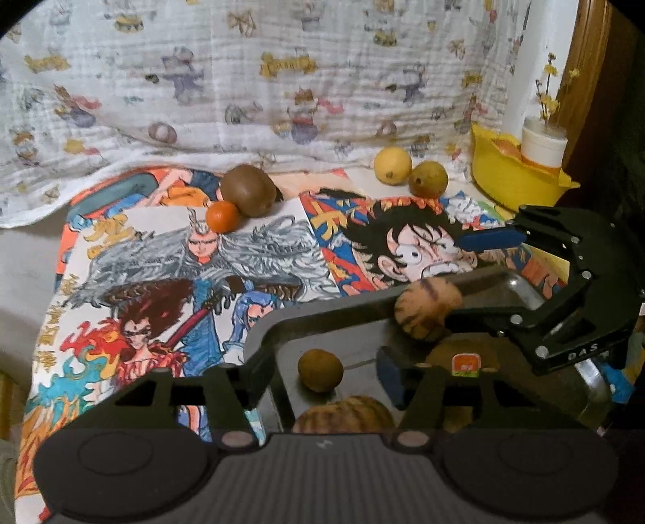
sensor-to-surface at (101,373) distance: 15.0 cm
camera proximity the surface at (367,410) vs the surface at (265,80): the surface at (367,410)
the surface at (435,226) distance to camera: 35.0 cm
camera depth of the surface at (400,121): 39.9 cm
camera-to-surface at (287,285) distance: 24.8 cm
